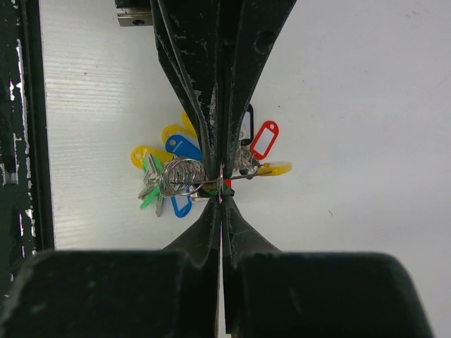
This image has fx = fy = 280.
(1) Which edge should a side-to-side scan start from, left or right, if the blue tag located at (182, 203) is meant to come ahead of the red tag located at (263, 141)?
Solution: Left.
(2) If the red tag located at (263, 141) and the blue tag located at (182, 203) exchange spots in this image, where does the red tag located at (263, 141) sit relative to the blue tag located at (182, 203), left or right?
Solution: Left.
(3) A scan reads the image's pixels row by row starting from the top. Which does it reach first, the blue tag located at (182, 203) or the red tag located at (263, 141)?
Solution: The red tag.
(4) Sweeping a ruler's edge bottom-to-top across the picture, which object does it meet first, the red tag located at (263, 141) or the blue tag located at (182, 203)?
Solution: The blue tag.
